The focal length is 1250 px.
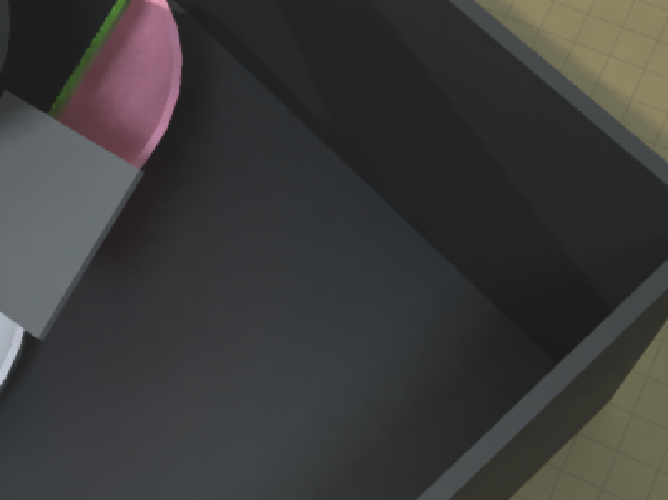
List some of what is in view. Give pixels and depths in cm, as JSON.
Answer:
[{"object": "tile", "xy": [25, 213], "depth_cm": 36.1}]

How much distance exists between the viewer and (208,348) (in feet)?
1.541

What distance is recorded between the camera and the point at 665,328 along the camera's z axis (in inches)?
18.61

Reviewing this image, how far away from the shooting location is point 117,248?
1.591 ft

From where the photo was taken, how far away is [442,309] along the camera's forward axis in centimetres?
47.3

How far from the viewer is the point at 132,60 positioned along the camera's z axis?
1.508 feet

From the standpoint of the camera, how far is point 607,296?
0.385 meters

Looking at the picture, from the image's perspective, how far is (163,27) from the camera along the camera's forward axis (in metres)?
0.444

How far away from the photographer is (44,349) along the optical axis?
47.1 cm
